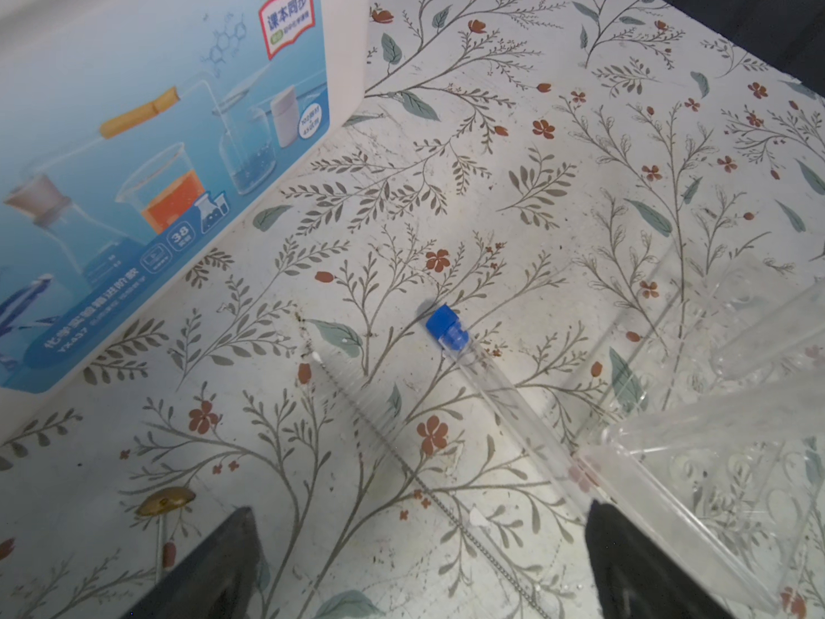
Lateral offset, tool tip to the cap at (443, 325)?

0.5 in to the right.

Robot self-check: advance 10 in in gripper direction; still short of the cap at (443, 325)? Reply YES or NO.

NO.

